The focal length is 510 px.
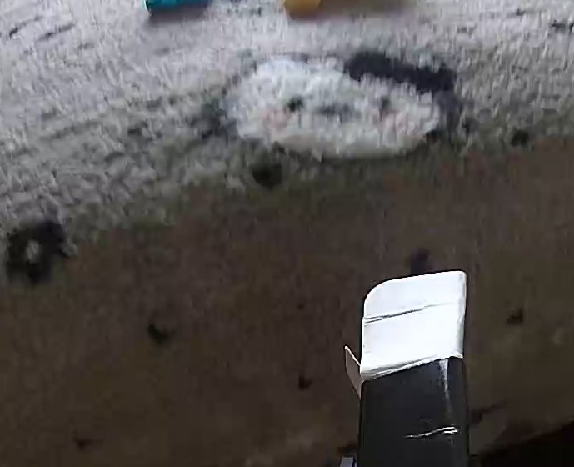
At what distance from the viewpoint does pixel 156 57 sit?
256 millimetres

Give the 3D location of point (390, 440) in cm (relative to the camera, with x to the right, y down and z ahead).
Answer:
(2.1, 4.3, 9.9)

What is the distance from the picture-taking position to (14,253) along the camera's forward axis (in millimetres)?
180

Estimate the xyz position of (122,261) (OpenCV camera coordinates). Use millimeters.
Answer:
(-59, 8, 179)

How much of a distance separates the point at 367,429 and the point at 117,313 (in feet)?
0.363

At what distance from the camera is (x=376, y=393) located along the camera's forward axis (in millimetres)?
110

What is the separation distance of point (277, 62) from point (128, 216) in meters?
0.096

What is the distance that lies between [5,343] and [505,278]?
201 millimetres

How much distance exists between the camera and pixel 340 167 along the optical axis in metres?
0.185

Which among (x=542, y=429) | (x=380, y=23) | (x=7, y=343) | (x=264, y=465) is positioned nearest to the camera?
(x=7, y=343)

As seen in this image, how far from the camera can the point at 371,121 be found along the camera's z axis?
0.193 meters

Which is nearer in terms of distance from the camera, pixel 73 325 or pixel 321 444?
pixel 73 325

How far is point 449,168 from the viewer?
0.185m

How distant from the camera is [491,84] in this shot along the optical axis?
20.5 centimetres

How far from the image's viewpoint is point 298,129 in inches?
7.59

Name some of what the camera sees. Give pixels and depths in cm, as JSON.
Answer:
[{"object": "grey fleece bed cover", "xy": [245, 224], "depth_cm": 18.2}]

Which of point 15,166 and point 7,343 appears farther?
point 15,166

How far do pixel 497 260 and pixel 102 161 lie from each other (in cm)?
16.3
